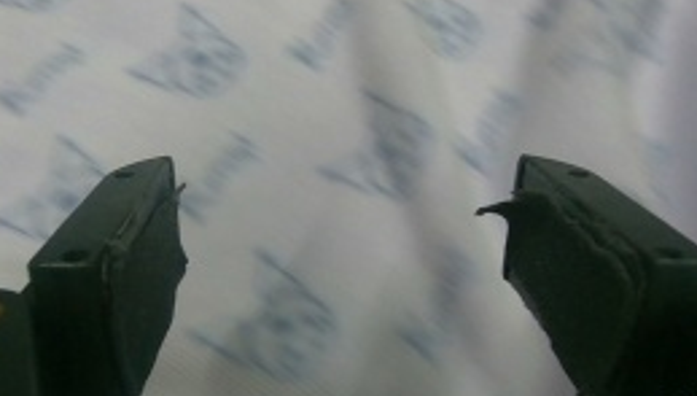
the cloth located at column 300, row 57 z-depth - 0.20 m.
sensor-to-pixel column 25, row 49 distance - 0.19 m.
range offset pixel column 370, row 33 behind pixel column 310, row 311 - 0.04 m.
